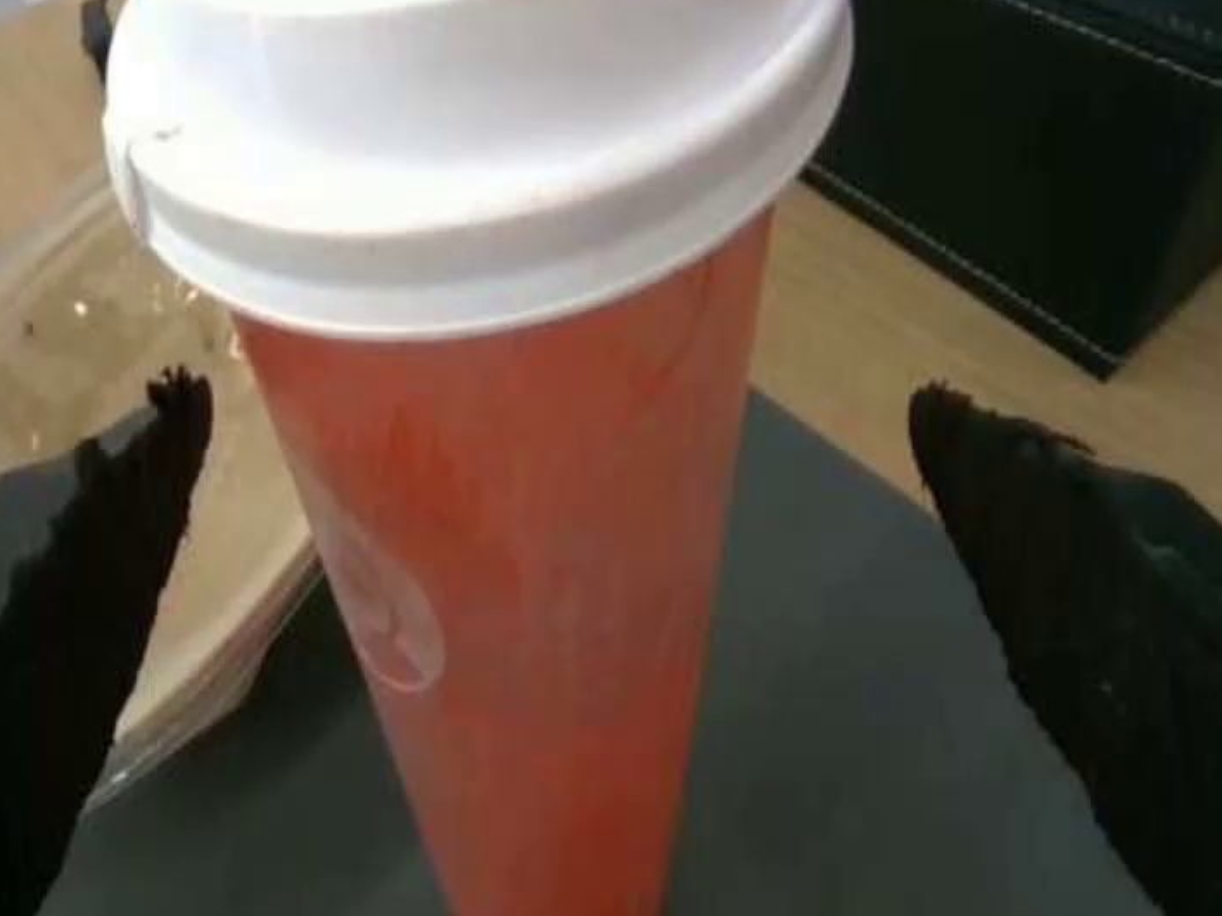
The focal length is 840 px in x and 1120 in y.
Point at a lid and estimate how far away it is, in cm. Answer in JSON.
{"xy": [446, 82], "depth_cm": 7.3}
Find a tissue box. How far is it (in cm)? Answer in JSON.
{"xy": [1079, 111], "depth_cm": 28.0}
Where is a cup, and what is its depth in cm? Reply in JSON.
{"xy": [469, 185], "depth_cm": 7.2}
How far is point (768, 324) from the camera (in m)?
0.339
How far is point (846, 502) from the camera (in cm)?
28.0
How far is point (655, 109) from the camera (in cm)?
7.3
